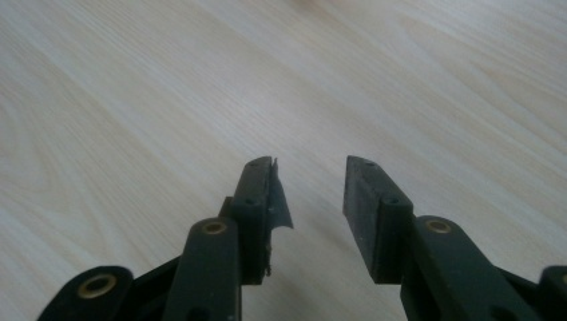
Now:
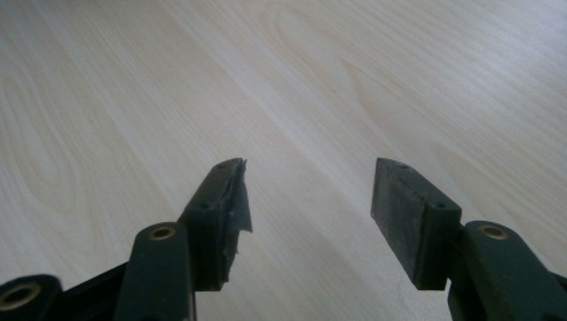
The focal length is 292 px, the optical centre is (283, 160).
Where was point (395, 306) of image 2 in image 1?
hidden
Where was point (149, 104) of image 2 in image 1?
[81, 30]
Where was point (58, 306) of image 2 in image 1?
on the gripper
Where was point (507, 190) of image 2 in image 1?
[481, 50]
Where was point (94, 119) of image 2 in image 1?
[20, 55]
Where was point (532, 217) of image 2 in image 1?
[509, 71]
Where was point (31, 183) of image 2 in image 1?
out of view
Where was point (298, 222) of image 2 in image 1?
[266, 119]
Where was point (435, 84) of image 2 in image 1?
out of view
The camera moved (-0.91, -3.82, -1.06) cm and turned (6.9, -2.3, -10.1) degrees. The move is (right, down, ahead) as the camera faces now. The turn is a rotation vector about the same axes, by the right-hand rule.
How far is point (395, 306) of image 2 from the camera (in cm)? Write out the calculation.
In image 1: hidden, so can't triangulate
Depth by eye ≈ 14.4 cm
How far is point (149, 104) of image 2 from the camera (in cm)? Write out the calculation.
In image 1: (81, 30)
Lens distortion: small
Without the rotation = (81, 30) rotated by (-6.9, 2.3, 10.1) degrees = (128, 43)
Shift in y = 43 − 104 = -61 px
Pixels from centre = 43 − 160 = -117 px
Depth = (focal length × move down − pixels from centre × move ahead) ÷ shift = (292 × (-3.82) − (-117) × (-1.06)) ÷ (-61) = (-1115.44 − 124.02) ÷ (-61) = -1239.46 ÷ (-61) = 20.3 cm
